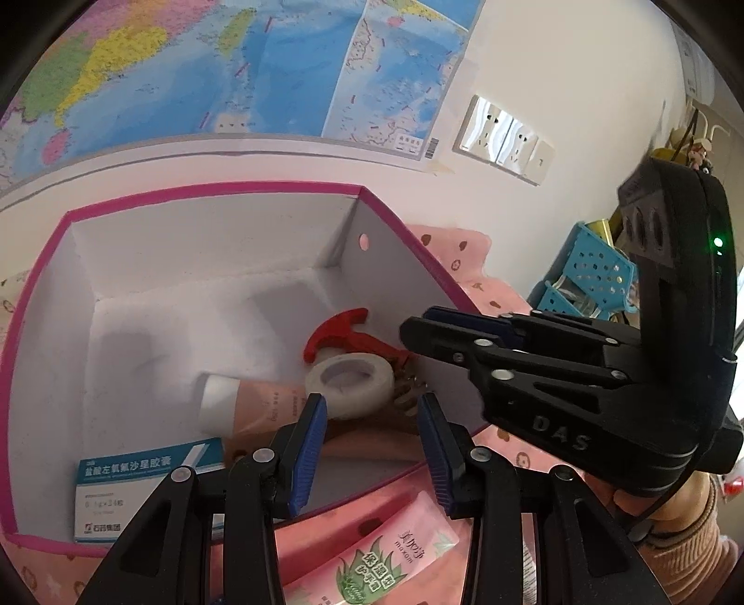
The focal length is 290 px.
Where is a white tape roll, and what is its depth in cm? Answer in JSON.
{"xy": [351, 384], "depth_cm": 18.9}
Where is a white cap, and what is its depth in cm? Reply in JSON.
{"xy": [219, 406], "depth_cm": 15.7}
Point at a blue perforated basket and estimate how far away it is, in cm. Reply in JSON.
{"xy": [595, 275], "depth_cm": 61.8}
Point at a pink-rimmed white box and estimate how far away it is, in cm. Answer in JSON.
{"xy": [219, 189], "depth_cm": 19.3}
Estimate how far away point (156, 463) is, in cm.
12.2
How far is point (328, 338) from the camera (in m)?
0.24
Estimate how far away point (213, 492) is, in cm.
6.3
